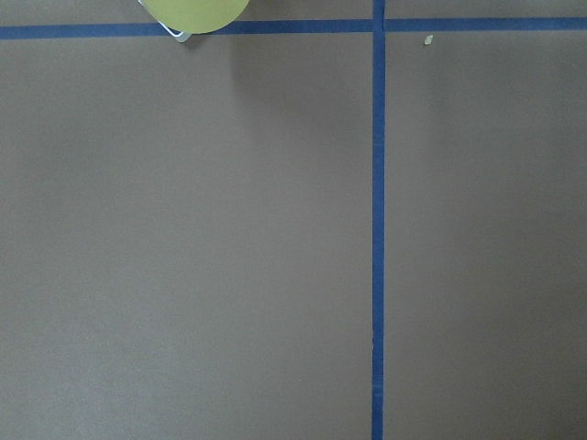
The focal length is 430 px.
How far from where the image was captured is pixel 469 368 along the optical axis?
37.3 centimetres

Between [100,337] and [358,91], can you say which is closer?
[358,91]

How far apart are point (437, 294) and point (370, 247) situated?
7.1cm

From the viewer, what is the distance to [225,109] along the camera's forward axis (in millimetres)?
345

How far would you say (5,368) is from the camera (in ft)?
1.211

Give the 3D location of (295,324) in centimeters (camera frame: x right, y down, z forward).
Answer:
(0.2, 8.7, 36.6)

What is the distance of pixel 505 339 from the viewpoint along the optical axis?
14.56 inches

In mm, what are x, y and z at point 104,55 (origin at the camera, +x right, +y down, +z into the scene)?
(-151, -133, 339)

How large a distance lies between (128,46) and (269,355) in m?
0.279

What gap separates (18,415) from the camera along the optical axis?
1.228ft

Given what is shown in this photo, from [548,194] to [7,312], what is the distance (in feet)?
1.536

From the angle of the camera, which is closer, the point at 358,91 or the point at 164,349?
the point at 358,91

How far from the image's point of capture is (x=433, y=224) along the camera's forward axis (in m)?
0.357

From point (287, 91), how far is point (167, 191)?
128 millimetres

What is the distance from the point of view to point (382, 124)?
0.347 metres

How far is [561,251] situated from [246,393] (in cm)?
29.7

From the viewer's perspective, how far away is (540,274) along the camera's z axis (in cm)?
36.3

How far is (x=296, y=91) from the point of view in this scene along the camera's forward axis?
34.4 cm

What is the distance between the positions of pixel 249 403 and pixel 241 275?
115mm

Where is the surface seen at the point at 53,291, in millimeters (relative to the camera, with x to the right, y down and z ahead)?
(-204, 59, 361)
